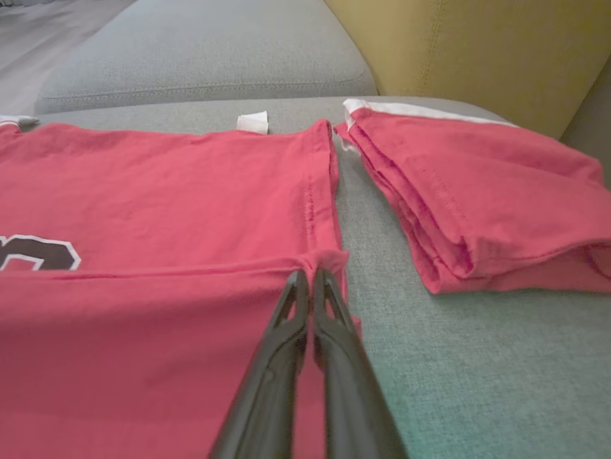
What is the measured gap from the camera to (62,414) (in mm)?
115

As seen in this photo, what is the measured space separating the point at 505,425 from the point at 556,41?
51.7cm

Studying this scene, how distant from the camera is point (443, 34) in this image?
42.4cm

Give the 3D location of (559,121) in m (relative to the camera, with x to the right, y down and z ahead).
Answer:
(0.417, -0.177, 0.514)

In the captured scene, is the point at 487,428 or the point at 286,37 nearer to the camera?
the point at 487,428

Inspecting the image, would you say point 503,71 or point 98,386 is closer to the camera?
point 98,386

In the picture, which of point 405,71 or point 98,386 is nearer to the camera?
point 98,386

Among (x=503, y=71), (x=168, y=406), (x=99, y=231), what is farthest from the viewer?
(x=503, y=71)

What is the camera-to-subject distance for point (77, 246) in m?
0.17

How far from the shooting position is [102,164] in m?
0.22

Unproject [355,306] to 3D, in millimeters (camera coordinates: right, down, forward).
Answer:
(25, 38, 154)

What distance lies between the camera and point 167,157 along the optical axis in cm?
23.3

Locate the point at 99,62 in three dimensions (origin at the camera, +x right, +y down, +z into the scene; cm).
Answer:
(-31.5, -25.5, 49.0)

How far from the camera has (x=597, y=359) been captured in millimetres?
142

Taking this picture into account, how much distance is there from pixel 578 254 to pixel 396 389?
0.12 metres

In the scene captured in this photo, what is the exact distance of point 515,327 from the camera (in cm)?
15.0

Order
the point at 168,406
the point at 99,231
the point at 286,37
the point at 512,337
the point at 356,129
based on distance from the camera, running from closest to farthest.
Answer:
the point at 168,406
the point at 512,337
the point at 99,231
the point at 356,129
the point at 286,37

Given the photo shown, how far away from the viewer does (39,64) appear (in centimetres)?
160.5

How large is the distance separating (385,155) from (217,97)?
368 mm

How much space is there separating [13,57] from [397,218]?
243.9cm

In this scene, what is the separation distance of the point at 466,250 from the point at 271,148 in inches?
6.18

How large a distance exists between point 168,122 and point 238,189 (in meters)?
0.13

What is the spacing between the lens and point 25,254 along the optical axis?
160mm
